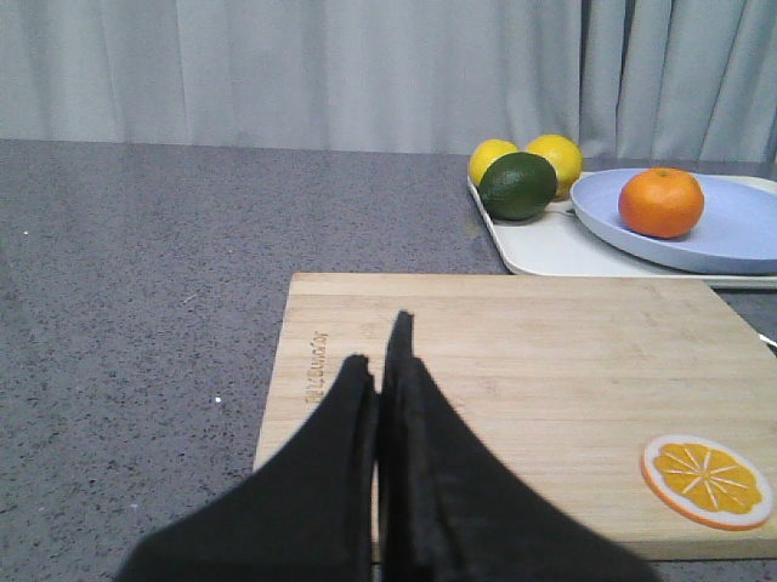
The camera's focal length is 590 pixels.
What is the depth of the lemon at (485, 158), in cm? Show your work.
True span ≈ 5.3 cm
Opposite edges: (469, 173), (505, 141)
Span in pixels = √((505 - 469)² + (173 - 141)²) = 48 px
Depth = focal length × true span / span in pixels = 590 × 5.3 / 48 = 65.1 cm
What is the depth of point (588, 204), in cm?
61.9
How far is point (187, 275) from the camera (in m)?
0.487
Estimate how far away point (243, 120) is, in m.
0.788
